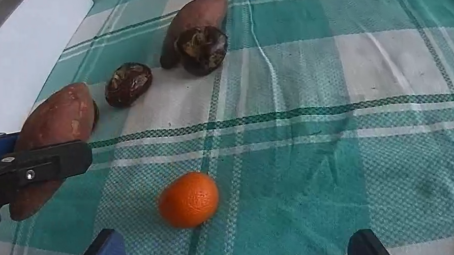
The tangerine at (x=189, y=202) measures 0.035 meters across.
The camera's distance to the sweet potato at (x=67, y=115) comes out to 0.150 meters.
Seen from the camera, the tangerine at (x=189, y=202) lies at a depth of 0.161 meters.
